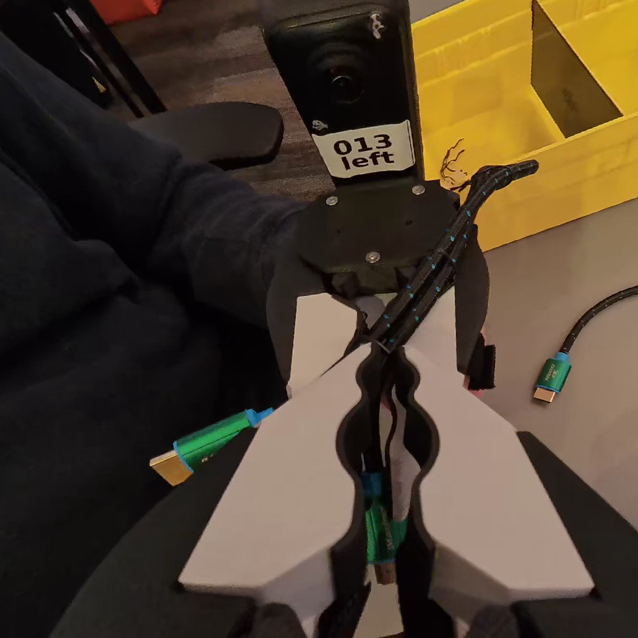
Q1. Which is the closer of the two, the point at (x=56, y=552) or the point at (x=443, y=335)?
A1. The point at (x=443, y=335) sits closer.

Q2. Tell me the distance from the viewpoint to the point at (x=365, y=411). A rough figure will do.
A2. 10 centimetres from the camera.

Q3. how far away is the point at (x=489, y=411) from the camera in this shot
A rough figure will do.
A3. 9 centimetres from the camera.

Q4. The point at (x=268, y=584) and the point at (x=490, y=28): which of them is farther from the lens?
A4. The point at (x=490, y=28).

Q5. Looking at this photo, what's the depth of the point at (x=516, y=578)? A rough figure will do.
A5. The camera is 5 centimetres from the point at (x=516, y=578).

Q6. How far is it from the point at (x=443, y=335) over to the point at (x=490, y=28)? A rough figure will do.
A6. Just about 42 centimetres.

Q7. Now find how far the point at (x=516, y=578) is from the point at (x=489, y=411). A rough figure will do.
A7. They're about 4 centimetres apart.

